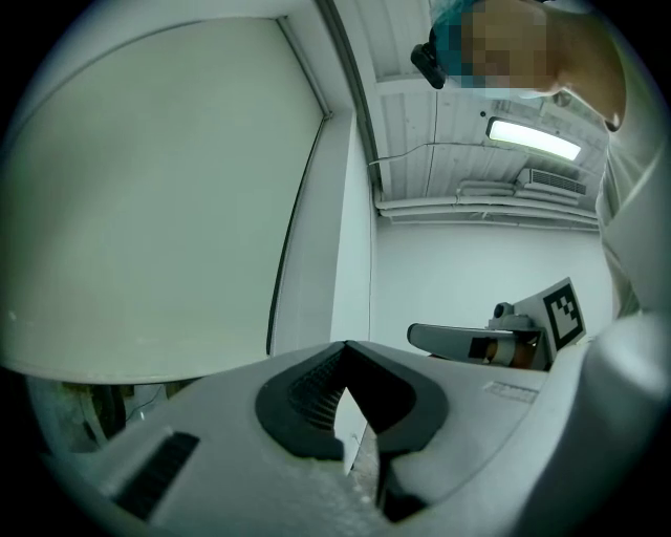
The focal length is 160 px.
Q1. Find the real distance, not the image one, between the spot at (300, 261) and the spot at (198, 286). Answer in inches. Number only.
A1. 13.5

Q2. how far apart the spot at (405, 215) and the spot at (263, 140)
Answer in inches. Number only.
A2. 75.6

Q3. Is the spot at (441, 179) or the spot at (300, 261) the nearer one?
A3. spot at (300, 261)

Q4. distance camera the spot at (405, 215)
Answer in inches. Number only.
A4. 77.0

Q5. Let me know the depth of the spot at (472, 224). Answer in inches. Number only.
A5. 67.8

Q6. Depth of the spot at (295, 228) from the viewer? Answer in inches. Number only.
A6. 25.0

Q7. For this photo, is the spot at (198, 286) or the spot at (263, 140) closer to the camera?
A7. spot at (198, 286)

